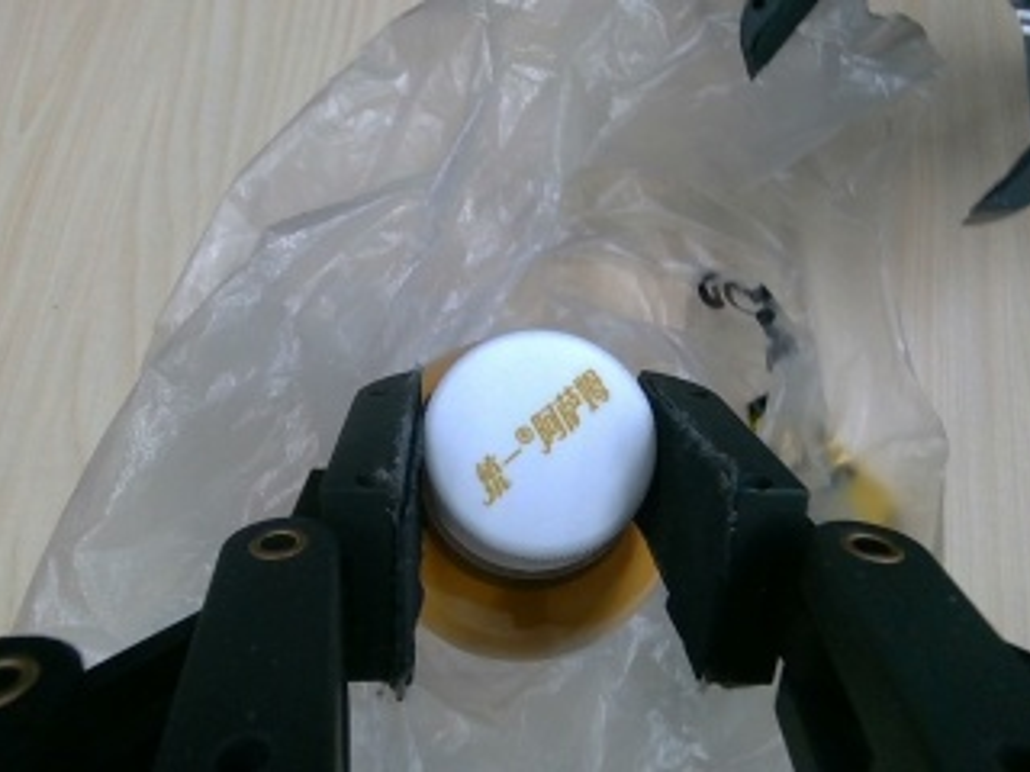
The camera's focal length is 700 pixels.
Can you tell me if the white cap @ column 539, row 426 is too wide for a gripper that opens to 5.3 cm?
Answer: no
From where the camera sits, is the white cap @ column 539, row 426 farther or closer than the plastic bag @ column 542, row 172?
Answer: closer
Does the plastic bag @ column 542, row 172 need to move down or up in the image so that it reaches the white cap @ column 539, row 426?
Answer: down
